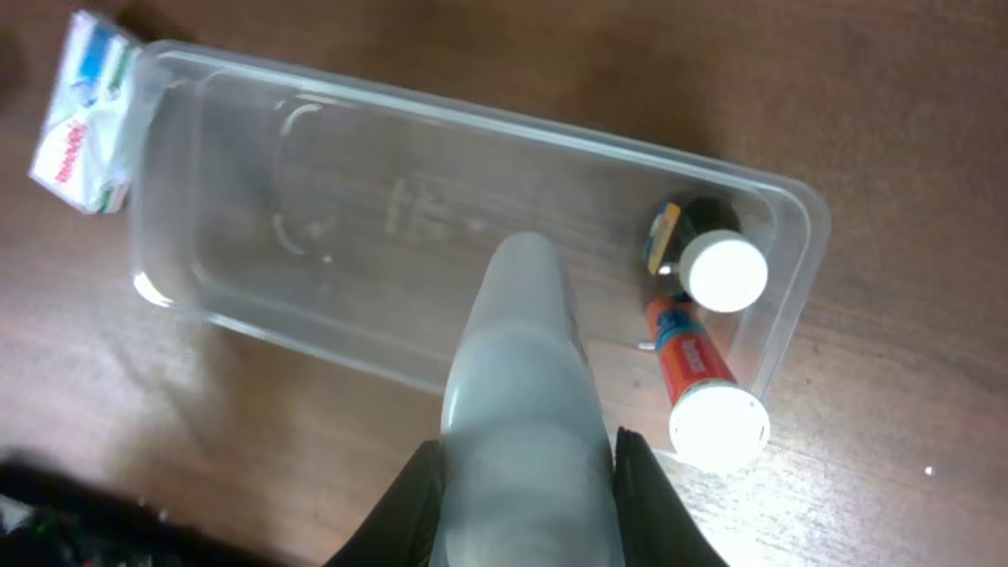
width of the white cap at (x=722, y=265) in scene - 32 millimeters
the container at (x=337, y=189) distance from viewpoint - 341 millimeters
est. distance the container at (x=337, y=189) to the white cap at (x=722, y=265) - 249 millimeters
